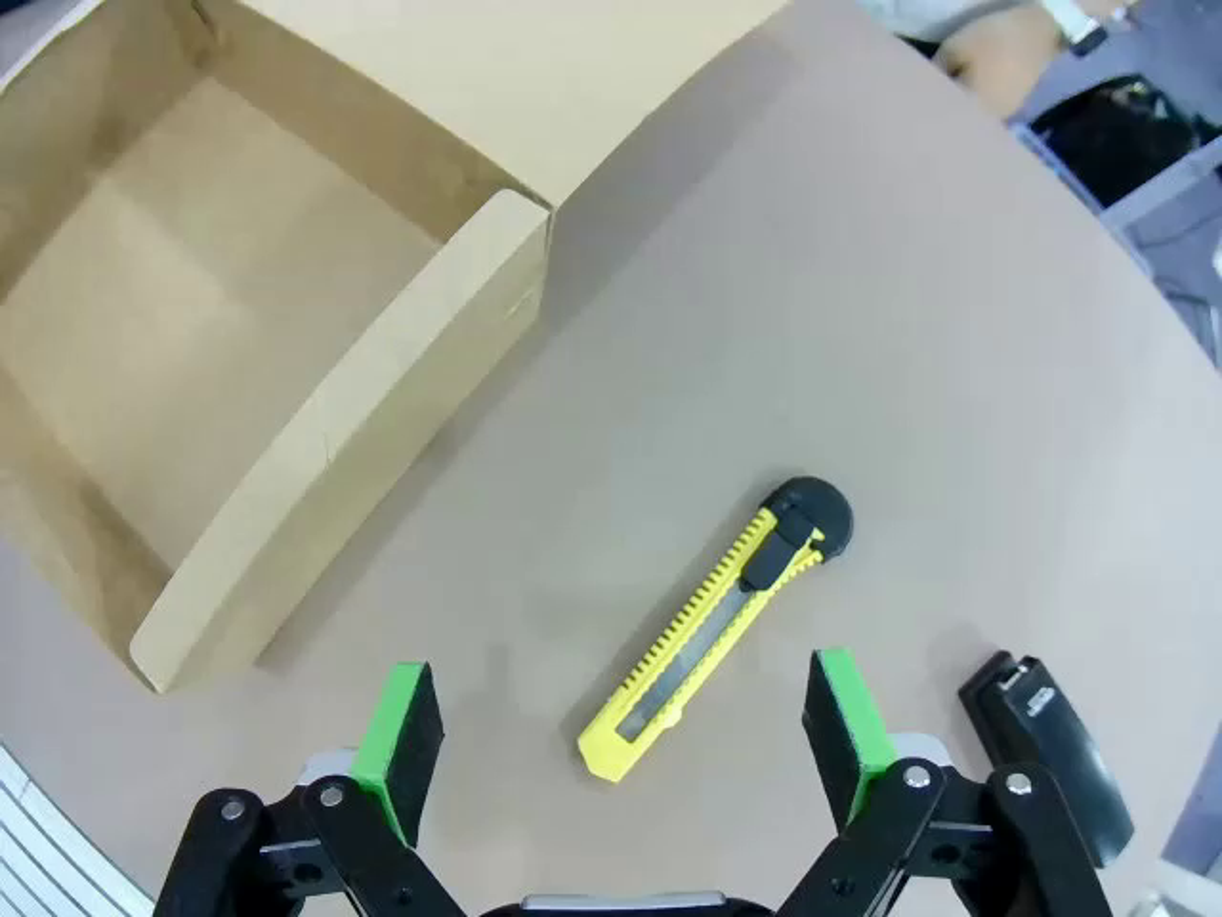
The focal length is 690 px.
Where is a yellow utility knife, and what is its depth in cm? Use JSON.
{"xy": [799, 530], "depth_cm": 26.6}
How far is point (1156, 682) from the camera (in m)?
0.30
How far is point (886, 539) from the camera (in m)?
0.28
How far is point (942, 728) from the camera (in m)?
0.28
